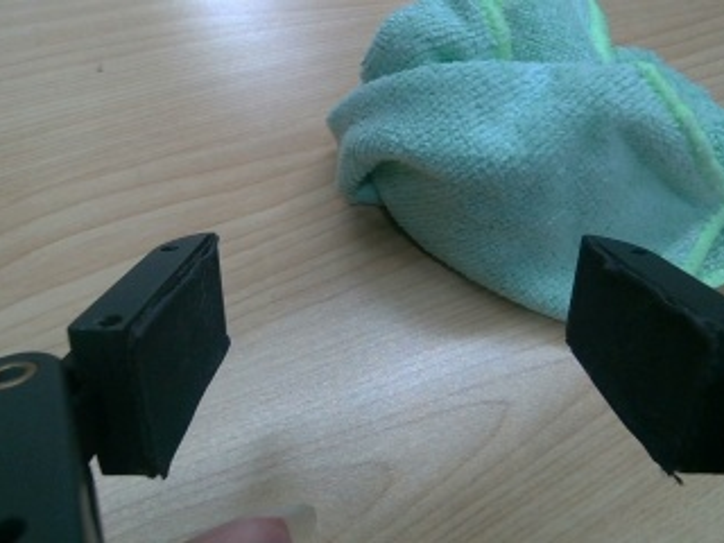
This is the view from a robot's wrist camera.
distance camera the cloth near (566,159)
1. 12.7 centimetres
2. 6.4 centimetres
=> 1.
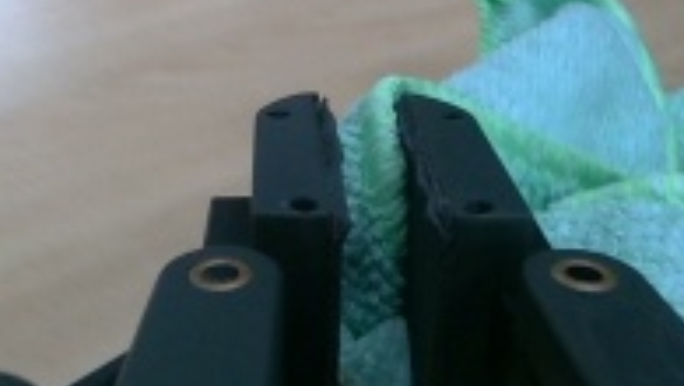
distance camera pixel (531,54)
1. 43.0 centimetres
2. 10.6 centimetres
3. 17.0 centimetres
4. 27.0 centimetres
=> 3.
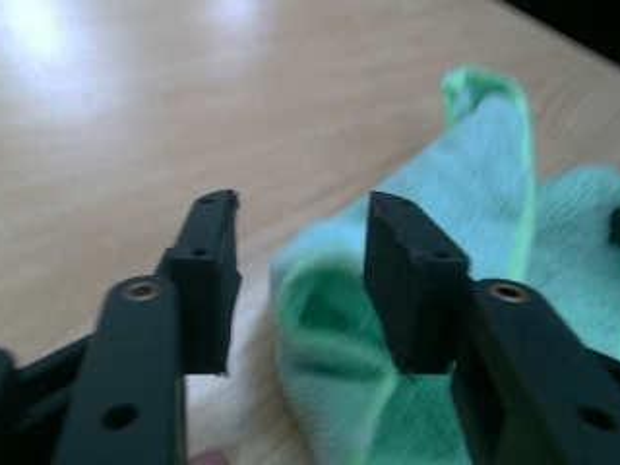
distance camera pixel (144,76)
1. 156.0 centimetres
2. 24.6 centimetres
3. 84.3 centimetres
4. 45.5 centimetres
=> 2.
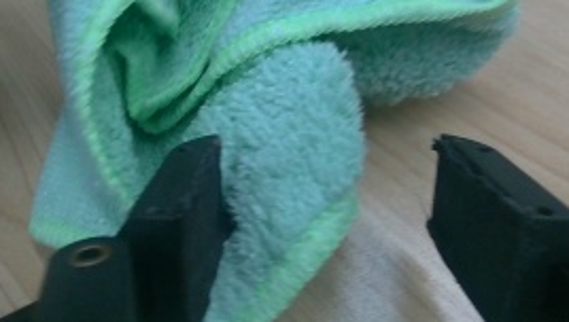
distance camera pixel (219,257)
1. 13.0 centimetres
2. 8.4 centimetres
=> 2.
